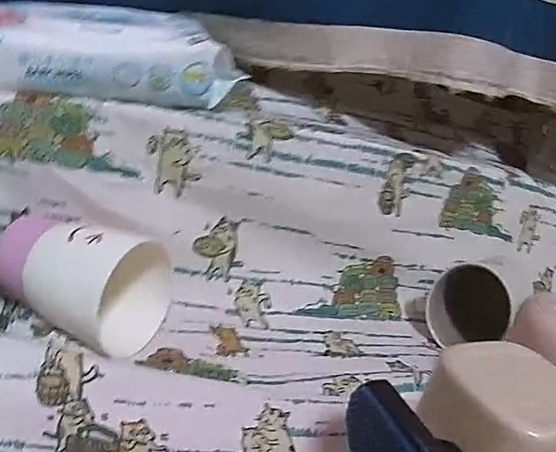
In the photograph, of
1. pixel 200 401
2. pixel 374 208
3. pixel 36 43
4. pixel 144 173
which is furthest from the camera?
pixel 374 208

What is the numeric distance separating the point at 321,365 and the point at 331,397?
4.8cm

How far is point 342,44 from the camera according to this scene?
454 millimetres

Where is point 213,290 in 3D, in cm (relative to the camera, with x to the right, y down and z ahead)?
(-5.2, 5.2, 42.0)

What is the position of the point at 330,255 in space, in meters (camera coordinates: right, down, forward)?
(0.046, 0.025, 0.454)

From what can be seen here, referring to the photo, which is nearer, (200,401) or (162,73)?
(200,401)

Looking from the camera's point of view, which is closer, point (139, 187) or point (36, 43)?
point (36, 43)

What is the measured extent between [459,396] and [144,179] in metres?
0.280

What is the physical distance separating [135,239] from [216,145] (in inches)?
4.52

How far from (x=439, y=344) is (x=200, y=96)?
0.957 feet

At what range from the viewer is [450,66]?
1.381 feet

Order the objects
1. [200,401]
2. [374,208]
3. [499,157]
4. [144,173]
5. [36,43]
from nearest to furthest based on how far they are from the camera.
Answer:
[200,401] → [36,43] → [144,173] → [374,208] → [499,157]

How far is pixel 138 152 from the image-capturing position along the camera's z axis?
37.1cm

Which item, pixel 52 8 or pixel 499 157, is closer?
pixel 52 8

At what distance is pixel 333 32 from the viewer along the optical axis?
17.66 inches

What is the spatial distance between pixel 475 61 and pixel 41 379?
1.339ft

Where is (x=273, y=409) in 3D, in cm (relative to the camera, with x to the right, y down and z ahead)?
(0.1, 10.1, 28.0)

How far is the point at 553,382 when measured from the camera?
0.608 ft

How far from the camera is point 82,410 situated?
24.7 centimetres

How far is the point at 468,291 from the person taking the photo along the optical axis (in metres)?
0.473

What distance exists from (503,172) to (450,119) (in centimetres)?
15.5

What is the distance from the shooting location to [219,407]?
272 mm

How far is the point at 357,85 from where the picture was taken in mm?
587
